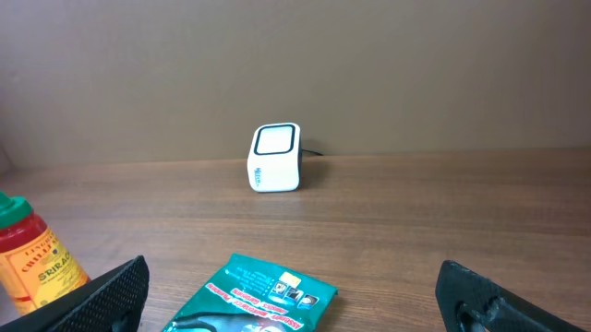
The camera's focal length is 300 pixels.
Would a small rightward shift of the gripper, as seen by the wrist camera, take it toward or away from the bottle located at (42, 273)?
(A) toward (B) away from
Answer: (B)
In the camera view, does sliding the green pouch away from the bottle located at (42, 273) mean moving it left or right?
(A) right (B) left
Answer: (A)
